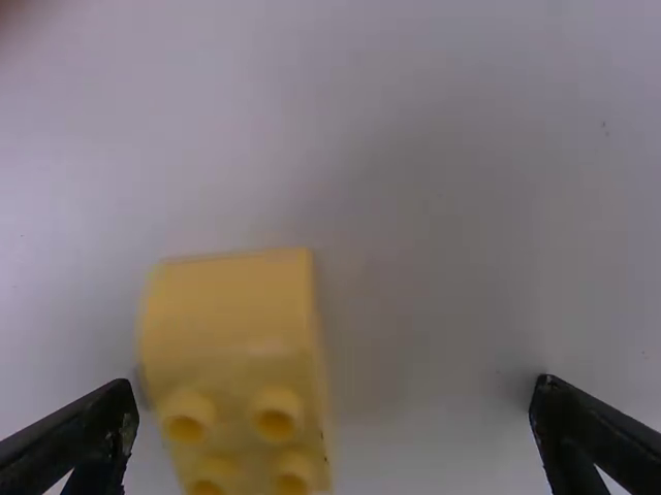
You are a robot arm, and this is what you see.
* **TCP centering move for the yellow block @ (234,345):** 1.7 cm left, then 2.8 cm up
